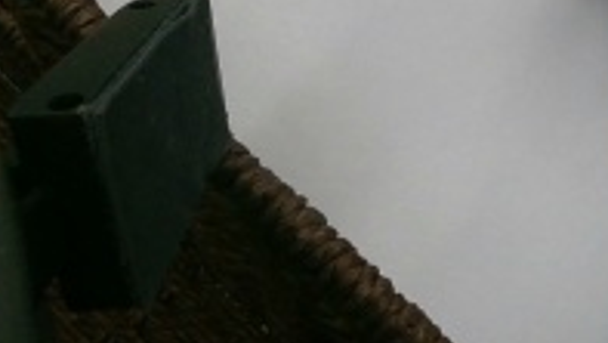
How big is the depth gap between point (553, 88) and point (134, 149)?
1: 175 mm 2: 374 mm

1

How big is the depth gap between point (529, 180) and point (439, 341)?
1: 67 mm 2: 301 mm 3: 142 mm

3

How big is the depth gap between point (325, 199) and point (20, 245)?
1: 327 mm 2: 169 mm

2

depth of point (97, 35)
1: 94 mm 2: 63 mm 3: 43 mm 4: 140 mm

1

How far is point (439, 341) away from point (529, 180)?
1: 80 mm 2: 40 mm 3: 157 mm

3

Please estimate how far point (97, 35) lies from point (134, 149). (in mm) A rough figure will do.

20 mm

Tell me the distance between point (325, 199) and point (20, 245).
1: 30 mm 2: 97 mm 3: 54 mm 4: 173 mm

4

